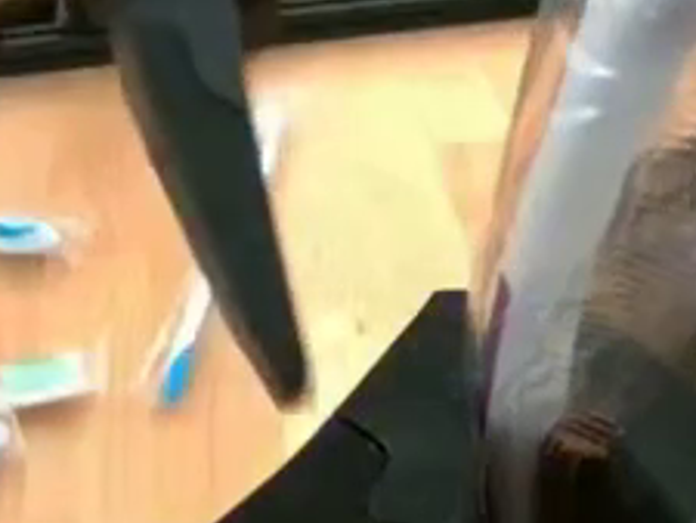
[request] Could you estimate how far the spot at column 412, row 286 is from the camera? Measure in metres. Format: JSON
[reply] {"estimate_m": 0.432}
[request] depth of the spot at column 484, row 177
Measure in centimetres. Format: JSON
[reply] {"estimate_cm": 48.1}
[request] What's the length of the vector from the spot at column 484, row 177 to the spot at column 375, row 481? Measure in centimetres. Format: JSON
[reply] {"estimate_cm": 42.4}
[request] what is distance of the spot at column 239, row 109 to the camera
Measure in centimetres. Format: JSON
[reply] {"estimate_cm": 13.1}
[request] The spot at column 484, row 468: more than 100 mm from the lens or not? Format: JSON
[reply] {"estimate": false}
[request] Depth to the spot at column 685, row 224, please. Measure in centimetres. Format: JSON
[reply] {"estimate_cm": 6.9}
